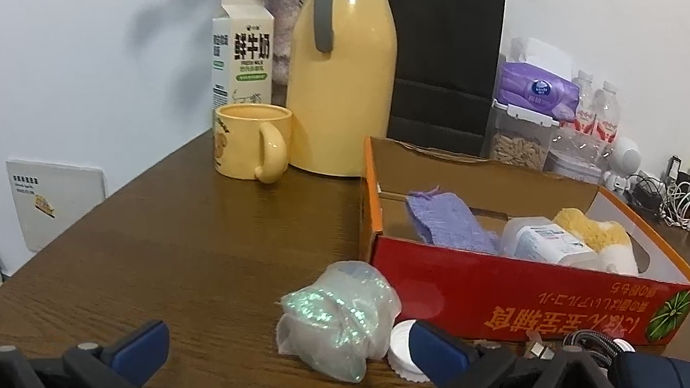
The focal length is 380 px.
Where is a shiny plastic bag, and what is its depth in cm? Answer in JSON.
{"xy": [336, 322], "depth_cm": 18.1}
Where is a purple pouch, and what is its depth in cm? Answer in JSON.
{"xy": [526, 85], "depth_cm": 46.3}
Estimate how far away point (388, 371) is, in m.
0.210
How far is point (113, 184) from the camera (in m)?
0.878
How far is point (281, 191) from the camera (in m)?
0.429
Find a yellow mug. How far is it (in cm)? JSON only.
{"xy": [251, 135], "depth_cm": 41.7}
